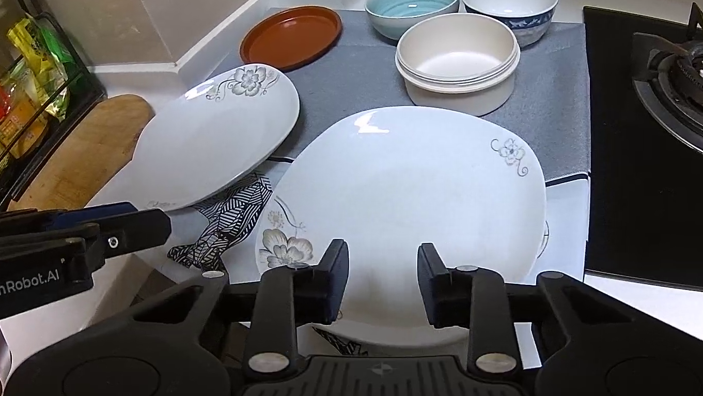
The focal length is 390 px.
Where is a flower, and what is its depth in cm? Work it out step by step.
Location: (279, 248)
Edge pixels: (260, 250), (309, 241)
Size in pixels = √((309 − 260)² + (250 − 241)²) = 50 px
Physical size ≈ 4.0 cm
Distance from the camera = focal length × physical size ÷ size in pixels = 390 × 4.0 ÷ 50 = 31.2 cm
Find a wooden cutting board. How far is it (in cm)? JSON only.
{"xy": [98, 148], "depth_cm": 46.0}
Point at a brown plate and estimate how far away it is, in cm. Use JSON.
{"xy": [291, 38], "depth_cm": 53.3}
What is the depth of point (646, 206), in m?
0.25
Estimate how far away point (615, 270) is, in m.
0.23
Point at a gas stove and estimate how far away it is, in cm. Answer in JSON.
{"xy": [696, 113], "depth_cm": 28.6}
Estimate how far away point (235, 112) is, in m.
0.45
